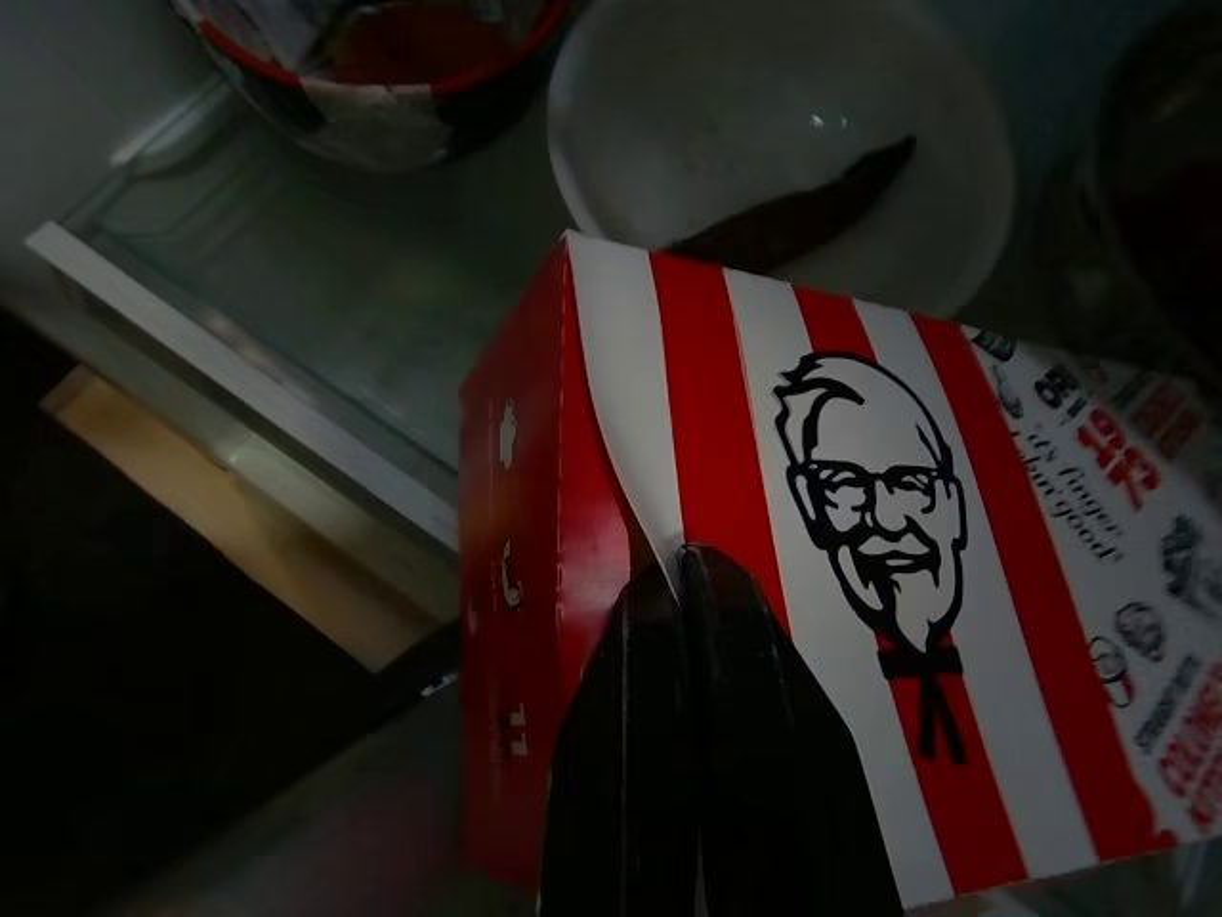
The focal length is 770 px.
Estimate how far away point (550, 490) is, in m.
0.12
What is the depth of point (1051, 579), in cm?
14.8
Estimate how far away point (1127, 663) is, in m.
0.15
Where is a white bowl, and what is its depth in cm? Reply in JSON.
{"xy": [694, 109], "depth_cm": 30.1}
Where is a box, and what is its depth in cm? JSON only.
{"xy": [969, 526], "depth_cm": 14.3}
